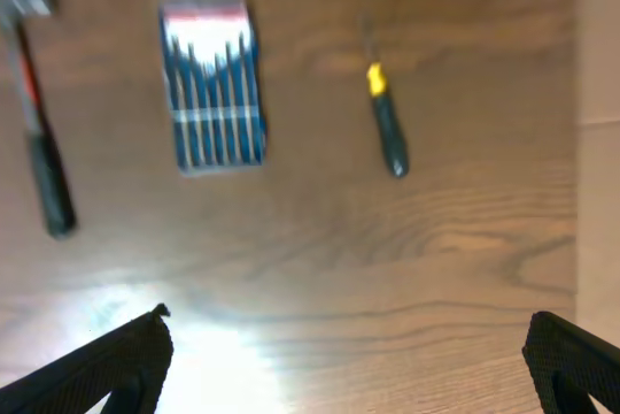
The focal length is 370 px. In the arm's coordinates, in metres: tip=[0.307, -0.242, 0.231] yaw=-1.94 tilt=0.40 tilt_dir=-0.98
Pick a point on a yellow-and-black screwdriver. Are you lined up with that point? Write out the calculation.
Yellow-and-black screwdriver: pixel (385, 120)
Spot straight below the gripper: (282, 215)
Error right in the image ~ 0.089 m
Error up in the image ~ 0.085 m
Image right, in the arm's axes = (cos(yaw), sin(yaw)) = (cos(-1.94), sin(-1.94)) = (-0.361, -0.933)
Image up, in the arm's axes = (-sin(yaw), cos(yaw)) = (0.933, -0.361)
Move = error right * image right + error up * image up = 0.089 * (-0.361, -0.933) + 0.085 * (0.933, -0.361) = (0.047, -0.114) m
Goal = tip + move = (0.307, -0.242) + (0.047, -0.114) = (0.354, -0.356) m
Length of the move = sqrt(0.047**2 + (-0.114)**2) = 0.123 m
Lined up (within 0.02 m)? 0.123 >= 0.02, so no
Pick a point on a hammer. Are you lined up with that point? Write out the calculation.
Hammer: pixel (38, 151)
Spot straight below the gripper: (282, 215)
Error right in the image ~ -0.186 m
Error up in the image ~ 0.054 m
Image right, in the arm's axes = (cos(yaw), sin(yaw)) = (cos(-1.94), sin(-1.94)) = (-0.361, -0.933)
Image up, in the arm's axes = (-sin(yaw), cos(yaw)) = (0.933, -0.361)
Move = error right * image right + error up * image up = -0.186 * (-0.361, -0.933) + 0.054 * (0.933, -0.361) = (0.118, 0.154) m
Goal = tip + move = (0.307, -0.242) + (0.118, 0.154) = (0.425, -0.088) m
Length of the move = sqrt(0.118**2 + 0.154**2) = 0.194 m
Lined up (within 0.02 m)? 0.194 >= 0.02, so no
